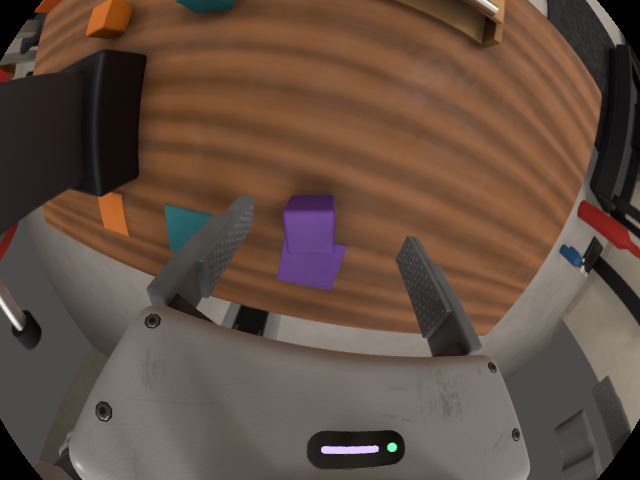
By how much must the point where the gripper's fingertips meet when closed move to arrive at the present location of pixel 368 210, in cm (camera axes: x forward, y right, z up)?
(10.7, 5.0, 2.8)

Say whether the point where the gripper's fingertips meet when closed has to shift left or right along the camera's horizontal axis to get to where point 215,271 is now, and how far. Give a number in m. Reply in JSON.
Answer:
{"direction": "left", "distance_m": 0.054}

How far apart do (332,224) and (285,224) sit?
45mm

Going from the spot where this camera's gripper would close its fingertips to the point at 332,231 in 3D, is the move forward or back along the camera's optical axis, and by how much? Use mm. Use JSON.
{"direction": "forward", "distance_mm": 67}

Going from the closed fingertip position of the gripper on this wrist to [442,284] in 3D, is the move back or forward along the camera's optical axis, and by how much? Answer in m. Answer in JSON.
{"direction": "back", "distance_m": 0.045}

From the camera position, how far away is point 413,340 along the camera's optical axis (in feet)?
5.562

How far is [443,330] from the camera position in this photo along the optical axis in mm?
87

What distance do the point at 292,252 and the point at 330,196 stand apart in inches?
2.86

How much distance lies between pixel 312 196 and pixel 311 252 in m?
0.061

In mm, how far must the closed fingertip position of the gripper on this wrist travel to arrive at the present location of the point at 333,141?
119

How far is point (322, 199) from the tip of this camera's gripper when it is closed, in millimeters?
90

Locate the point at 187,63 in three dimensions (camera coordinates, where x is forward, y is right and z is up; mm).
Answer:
(163, -152, 202)

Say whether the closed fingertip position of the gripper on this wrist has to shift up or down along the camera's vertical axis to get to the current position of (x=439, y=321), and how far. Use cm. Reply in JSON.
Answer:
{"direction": "down", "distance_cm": 4.5}

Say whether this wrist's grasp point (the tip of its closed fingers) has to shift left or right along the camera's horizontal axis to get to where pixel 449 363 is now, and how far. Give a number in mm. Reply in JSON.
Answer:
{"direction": "right", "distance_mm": 29}

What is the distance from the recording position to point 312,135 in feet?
0.695

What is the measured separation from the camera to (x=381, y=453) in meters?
0.026

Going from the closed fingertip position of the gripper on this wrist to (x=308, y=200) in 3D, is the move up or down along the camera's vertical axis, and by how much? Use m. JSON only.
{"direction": "up", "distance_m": 0.035}

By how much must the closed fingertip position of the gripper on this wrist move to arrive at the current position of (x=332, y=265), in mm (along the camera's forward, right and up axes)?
(146, 10, -40)

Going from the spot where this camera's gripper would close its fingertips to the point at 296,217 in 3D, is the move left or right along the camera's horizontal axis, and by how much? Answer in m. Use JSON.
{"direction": "left", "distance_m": 0.029}

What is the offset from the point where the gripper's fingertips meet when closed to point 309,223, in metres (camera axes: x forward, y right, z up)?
(0.063, -0.017, 0.010)
